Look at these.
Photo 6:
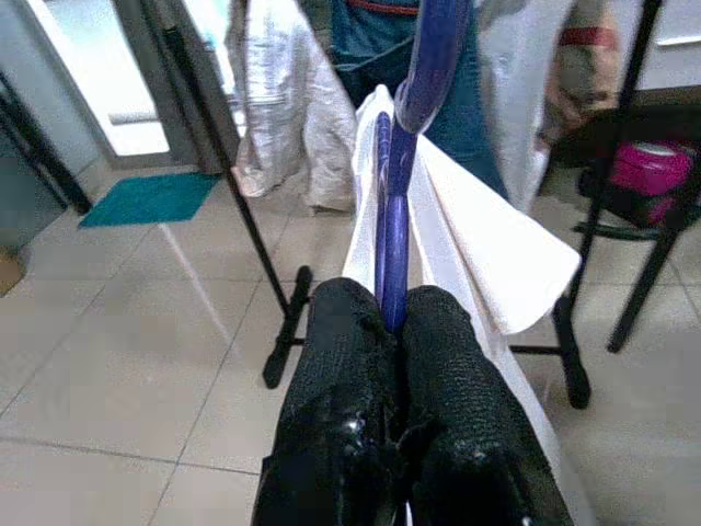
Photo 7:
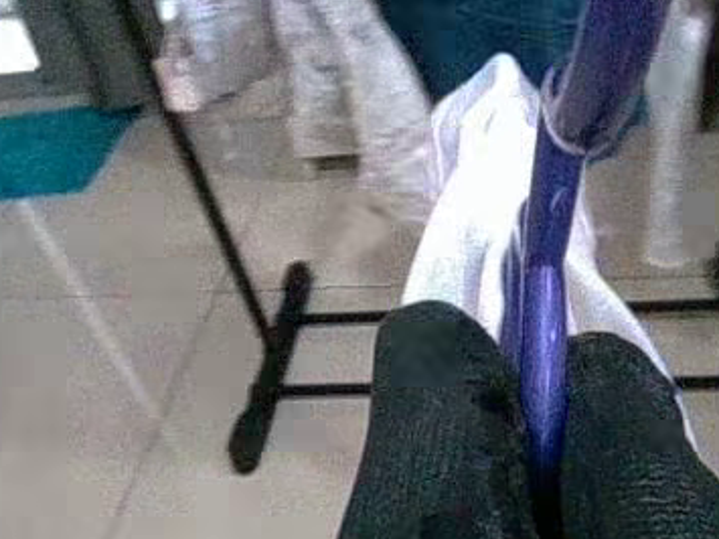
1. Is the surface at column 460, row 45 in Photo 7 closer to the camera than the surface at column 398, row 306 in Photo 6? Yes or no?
no
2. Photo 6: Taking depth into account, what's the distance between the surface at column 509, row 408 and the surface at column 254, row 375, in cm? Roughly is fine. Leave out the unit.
101
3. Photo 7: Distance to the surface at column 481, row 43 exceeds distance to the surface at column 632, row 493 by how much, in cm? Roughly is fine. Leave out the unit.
68
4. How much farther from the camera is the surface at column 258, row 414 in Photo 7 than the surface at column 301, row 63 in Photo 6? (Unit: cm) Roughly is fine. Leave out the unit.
51
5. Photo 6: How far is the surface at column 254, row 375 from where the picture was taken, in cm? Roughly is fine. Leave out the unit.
102
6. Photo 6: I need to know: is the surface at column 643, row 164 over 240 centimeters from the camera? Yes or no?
no
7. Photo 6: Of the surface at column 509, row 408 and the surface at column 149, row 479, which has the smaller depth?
surface at column 509, row 408
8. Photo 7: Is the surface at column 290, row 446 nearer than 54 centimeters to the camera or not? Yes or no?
no
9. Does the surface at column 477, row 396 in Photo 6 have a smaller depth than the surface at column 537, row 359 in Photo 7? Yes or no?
yes
